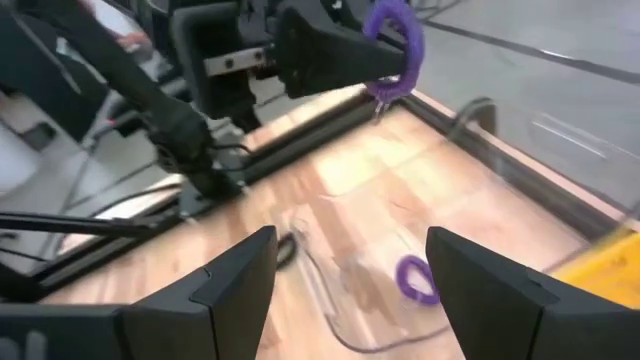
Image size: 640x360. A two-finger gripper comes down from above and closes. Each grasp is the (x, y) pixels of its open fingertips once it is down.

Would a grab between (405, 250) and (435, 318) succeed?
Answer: Yes

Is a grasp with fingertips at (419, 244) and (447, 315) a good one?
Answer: No

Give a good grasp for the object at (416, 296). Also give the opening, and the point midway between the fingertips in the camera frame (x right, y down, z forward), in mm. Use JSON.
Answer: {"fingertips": [[406, 308], [415, 253]], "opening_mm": 64, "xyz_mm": [94, 101, 338]}

